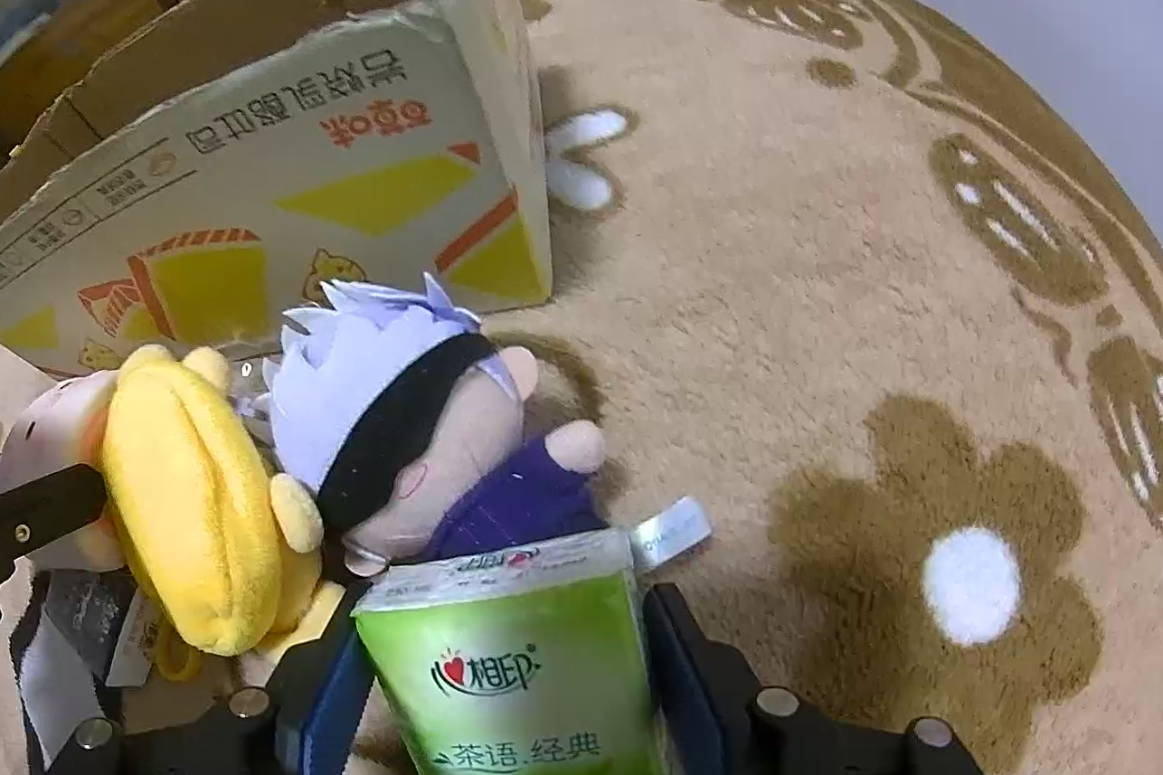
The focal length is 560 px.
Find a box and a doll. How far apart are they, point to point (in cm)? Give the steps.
Box: at (336, 109), depth ≈ 10.3 cm
Doll: at (397, 411), depth ≈ 12.2 cm
Difference across the image ≈ 6.9 cm
Depth difference = 12.2 - 10.3 = 1.9 cm
Distance = sqrt(difference across the image^2 + depth difference^2) = sqrt(6.9^2 + 1.9^2) = 7.2 cm
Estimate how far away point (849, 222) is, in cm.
16.2
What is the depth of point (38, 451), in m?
0.135
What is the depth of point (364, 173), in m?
0.122
